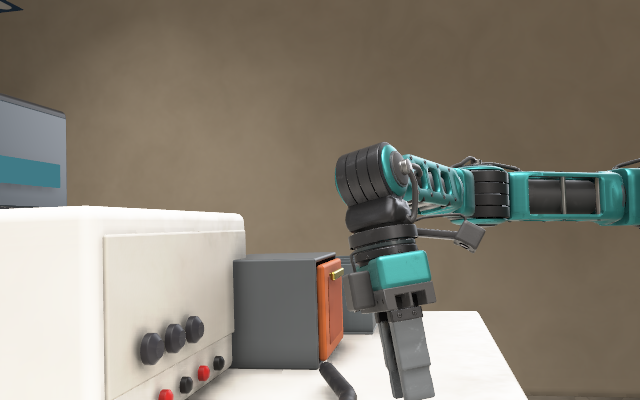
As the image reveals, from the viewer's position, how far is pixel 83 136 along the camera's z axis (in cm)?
393.0

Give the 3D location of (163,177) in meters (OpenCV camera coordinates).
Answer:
(-1.030, -0.148, 3.812)

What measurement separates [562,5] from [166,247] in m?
3.345

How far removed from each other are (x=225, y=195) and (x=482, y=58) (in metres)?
1.799

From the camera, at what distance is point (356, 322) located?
48.27 inches

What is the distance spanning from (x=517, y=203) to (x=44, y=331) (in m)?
0.620

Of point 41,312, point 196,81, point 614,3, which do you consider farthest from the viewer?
point 196,81

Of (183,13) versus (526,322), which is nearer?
(526,322)

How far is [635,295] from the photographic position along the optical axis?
326.4 centimetres

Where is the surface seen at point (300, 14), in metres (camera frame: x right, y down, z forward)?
(-0.124, -1.180, 3.686)

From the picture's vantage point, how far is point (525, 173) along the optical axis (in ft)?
2.711

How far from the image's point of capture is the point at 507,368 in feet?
2.994

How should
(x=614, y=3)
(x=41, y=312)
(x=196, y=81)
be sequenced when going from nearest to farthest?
(x=41, y=312)
(x=614, y=3)
(x=196, y=81)

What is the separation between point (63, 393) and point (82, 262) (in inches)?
5.11

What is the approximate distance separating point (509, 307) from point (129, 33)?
3004mm

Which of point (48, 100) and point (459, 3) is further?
point (48, 100)

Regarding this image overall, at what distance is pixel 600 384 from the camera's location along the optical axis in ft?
10.757

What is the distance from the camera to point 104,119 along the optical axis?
12.818 feet

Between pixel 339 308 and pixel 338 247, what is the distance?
250.3 centimetres

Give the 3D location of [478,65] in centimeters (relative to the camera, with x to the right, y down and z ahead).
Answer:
(95.0, -80.6, 347.2)

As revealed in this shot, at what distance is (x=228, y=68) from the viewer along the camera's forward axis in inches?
148.03

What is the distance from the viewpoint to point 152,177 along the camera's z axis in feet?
12.554

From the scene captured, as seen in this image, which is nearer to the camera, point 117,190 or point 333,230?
point 333,230
